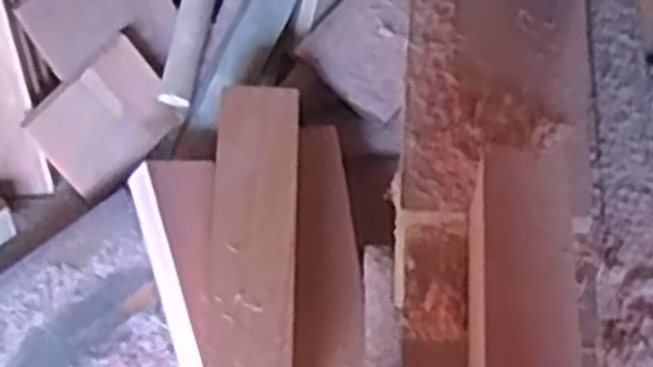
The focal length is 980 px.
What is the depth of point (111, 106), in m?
1.452
